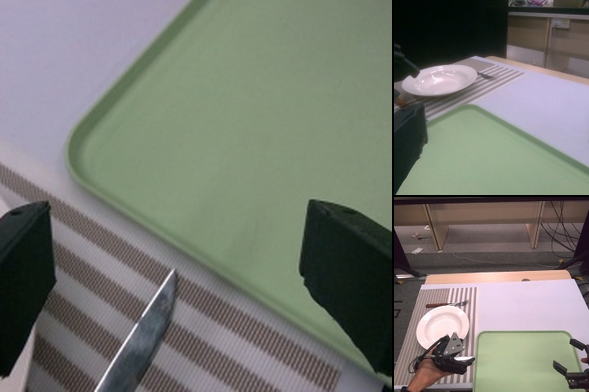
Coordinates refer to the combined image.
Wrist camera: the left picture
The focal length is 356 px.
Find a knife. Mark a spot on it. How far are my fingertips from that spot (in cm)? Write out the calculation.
Where the fingertips would meet: at (180, 219), depth ≈ 11.4 cm
Knife: at (137, 339), depth ≈ 18.3 cm
Ahead = object depth - fingertip depth = 18.3 - 11.4 = 6.9 cm
Right of the fingertips ≈ -1.6 cm
Down from the fingertips ≈ 6.6 cm
Distance = √(ahead² + right² + down²) = √(6.9² + (-1.6)² + 6.6²) = 9.7 cm
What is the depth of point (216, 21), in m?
0.28
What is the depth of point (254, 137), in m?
0.23
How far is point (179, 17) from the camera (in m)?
0.28
